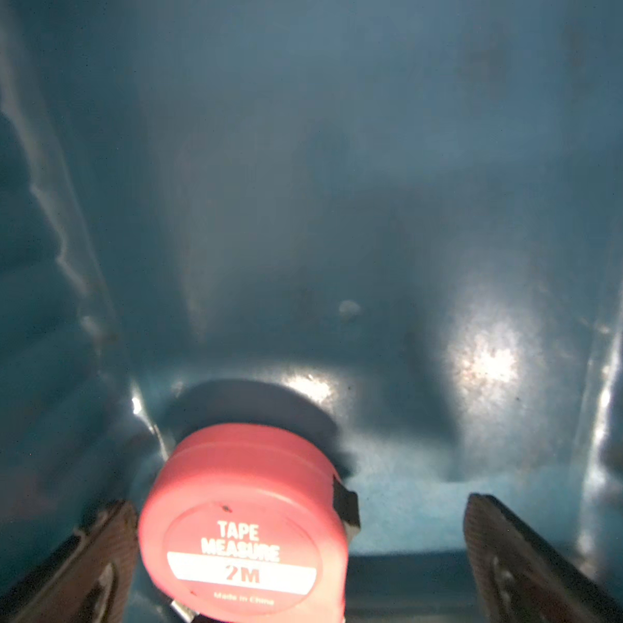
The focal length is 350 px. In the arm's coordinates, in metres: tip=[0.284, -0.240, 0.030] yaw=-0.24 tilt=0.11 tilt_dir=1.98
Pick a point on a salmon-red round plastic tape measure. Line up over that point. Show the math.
Salmon-red round plastic tape measure: pixel (244, 533)
Going straight down, the gripper lands at: (287, 509)
Error right in the image ≈ -0.010 m
Error up in the image ≈ 0.001 m
Image right, in the arm's axes = (cos(yaw), sin(yaw)) = (cos(-0.24), sin(-0.24)) = (0.971, -0.238)
Image up, in the arm's axes = (-sin(yaw), cos(yaw)) = (0.238, 0.971)
Move = error right · image right + error up · image up = -0.010 · (0.971, -0.238) + 0.001 · (0.238, 0.971) = (-0.009, 0.003) m
New position = tip + move = (0.284, -0.240) + (-0.009, 0.003) = (0.275, -0.237) m
Distance to move = √((-0.009)² + 0.003²) = 0.009 m
Lined up already (within 0.02 m)? 0.009 < 0.02, so yes
